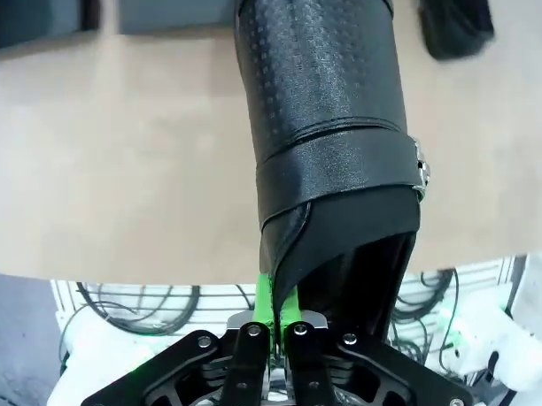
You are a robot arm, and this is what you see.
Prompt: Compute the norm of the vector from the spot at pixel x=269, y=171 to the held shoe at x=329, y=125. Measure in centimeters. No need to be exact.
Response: approximately 3 centimeters

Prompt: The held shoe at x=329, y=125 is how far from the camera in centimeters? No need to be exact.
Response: approximately 11 centimeters

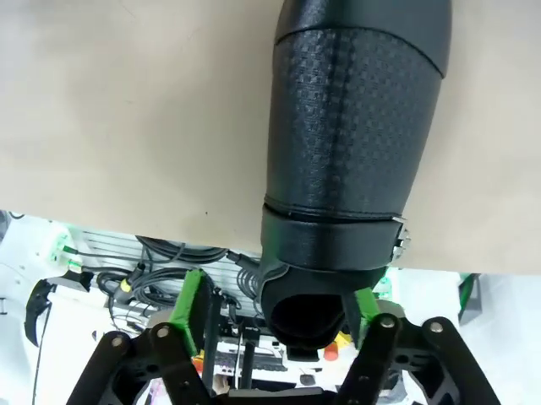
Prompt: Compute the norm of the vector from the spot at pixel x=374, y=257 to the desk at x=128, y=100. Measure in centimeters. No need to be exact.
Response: approximately 17 centimeters

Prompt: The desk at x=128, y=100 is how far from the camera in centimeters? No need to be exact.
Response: approximately 18 centimeters

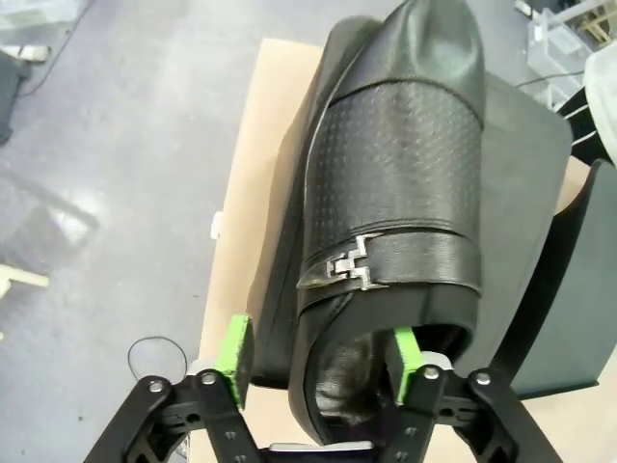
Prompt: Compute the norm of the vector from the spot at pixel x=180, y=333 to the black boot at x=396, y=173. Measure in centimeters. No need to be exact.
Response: approximately 115 centimeters

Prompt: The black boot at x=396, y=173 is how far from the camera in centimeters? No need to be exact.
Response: approximately 15 centimeters

